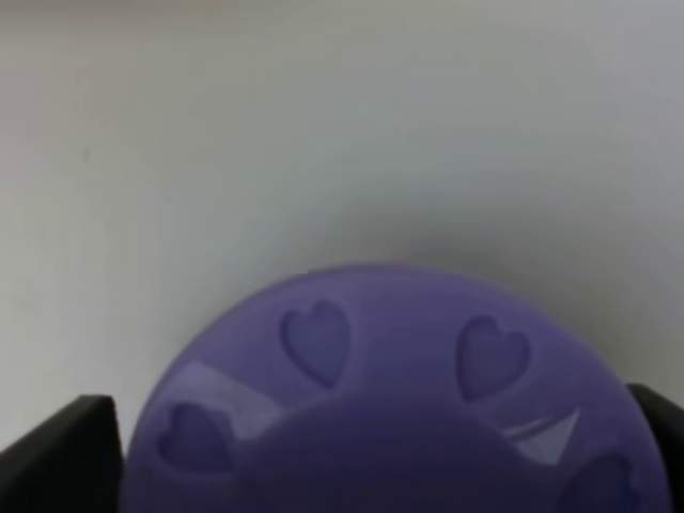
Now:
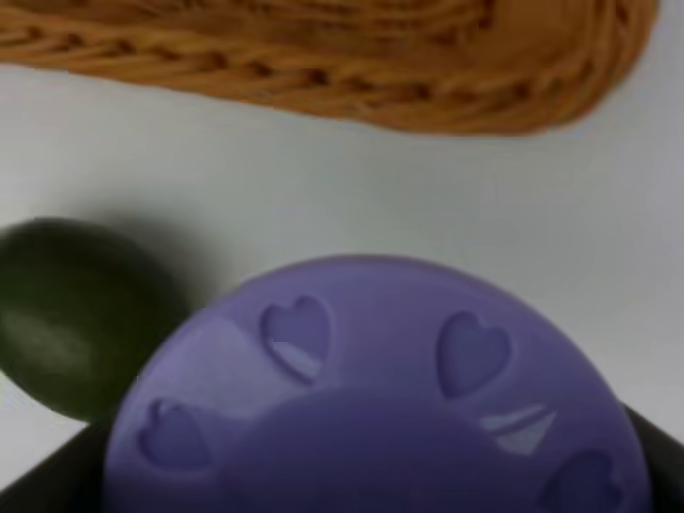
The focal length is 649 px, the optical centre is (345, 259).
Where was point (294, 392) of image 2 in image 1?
moved
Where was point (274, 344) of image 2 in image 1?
moved
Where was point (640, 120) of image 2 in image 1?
out of view
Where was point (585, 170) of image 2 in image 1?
[341, 53]
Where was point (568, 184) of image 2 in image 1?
[319, 80]
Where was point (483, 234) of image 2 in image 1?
[207, 178]
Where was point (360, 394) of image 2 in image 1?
moved
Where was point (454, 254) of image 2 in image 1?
[170, 216]
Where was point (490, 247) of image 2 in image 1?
[220, 196]
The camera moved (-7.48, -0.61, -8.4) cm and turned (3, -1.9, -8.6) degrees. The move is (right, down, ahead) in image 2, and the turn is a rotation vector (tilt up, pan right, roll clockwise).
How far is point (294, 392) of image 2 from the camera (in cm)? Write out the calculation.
In image 1: it moved, so can't triangulate
Estimated depth ≈ 8.7 cm
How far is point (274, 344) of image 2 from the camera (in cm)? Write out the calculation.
In image 1: it moved, so can't triangulate
Estimated depth ≈ 8.8 cm
